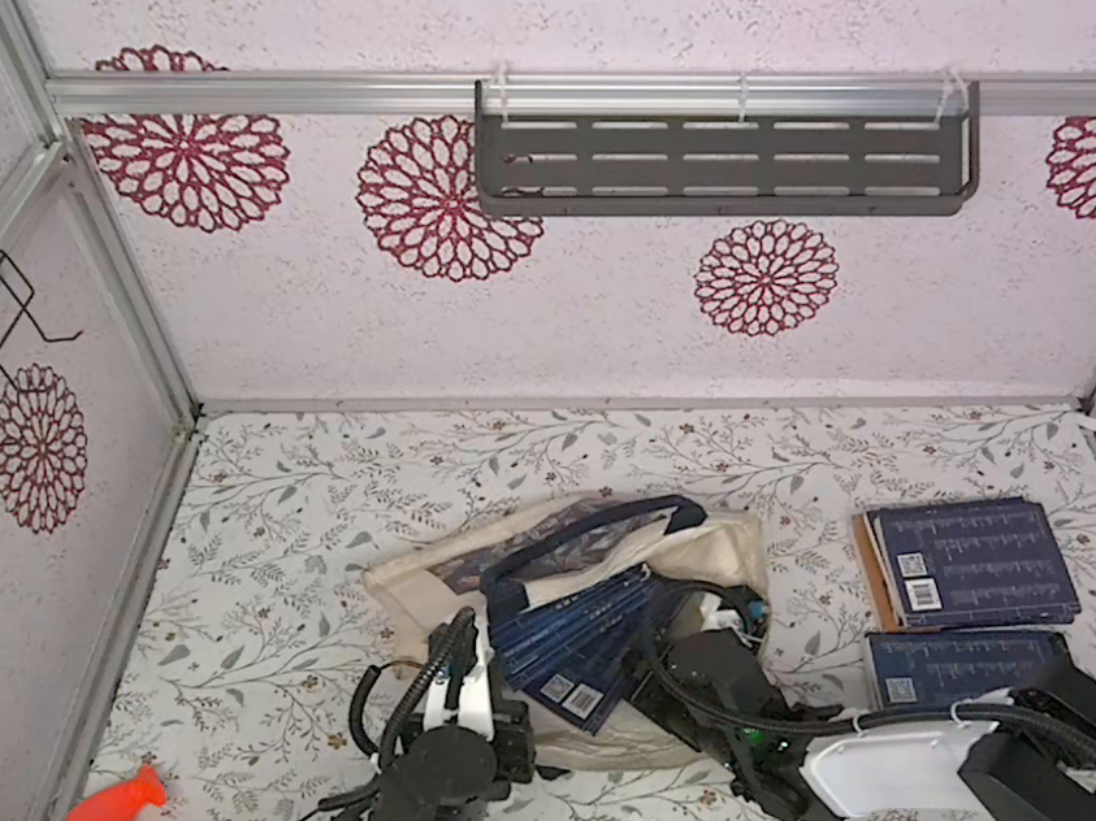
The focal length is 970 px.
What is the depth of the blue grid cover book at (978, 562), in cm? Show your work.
Actual size ~ 18.9 cm
Endpoints: (889, 566), (1066, 559)
Size in pixels = sqrt((1066 - 889)**2 + (566 - 559)**2) = 177 px
Depth = focal length * actual size / size in pixels = 970 * 18.9 / 177 = 103.6 cm
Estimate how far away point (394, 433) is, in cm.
121.4
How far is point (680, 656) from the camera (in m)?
0.745
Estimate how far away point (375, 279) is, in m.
1.139
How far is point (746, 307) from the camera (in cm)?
118.3
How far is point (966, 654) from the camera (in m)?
0.979
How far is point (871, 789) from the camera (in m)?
0.642
